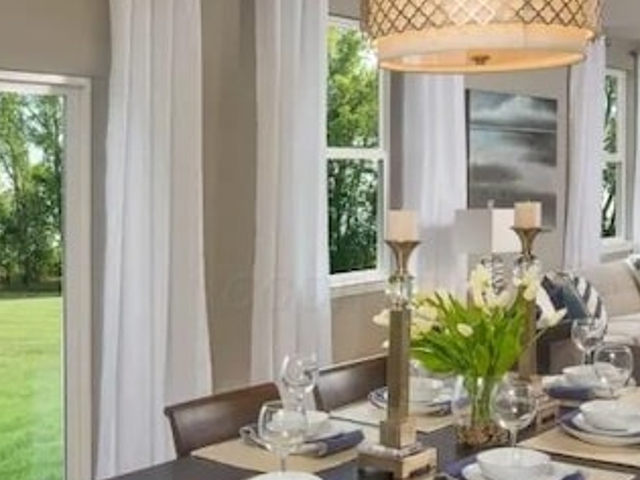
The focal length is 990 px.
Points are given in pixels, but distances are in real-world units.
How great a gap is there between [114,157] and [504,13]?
2.32 meters

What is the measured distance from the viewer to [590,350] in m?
2.98

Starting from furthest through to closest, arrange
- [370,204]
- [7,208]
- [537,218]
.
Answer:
[370,204]
[7,208]
[537,218]

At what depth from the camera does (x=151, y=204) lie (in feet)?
14.1

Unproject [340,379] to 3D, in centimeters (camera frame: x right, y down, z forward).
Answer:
(7, 46, 323)

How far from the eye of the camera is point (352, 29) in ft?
18.8

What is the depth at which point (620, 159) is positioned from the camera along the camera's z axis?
28.7 feet

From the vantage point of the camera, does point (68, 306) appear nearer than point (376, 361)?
No

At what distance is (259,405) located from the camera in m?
2.83

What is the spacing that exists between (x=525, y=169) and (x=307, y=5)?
8.37 ft

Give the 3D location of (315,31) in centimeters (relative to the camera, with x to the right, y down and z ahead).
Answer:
(-2, -106, 512)

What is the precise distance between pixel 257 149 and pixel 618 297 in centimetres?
344

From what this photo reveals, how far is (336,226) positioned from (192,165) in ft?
4.52

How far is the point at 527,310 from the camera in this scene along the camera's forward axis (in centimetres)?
261

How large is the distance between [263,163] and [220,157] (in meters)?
0.21

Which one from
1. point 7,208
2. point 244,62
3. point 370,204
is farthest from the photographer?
point 370,204

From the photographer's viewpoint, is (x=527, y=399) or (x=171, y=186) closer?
(x=527, y=399)

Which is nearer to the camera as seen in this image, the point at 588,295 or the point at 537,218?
the point at 537,218

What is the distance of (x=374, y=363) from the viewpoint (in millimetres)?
3384

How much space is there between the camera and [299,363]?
7.70 ft

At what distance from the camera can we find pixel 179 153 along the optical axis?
442 centimetres

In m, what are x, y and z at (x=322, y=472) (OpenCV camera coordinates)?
(0.00, 0.55, 2.30)

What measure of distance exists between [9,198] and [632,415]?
107 inches
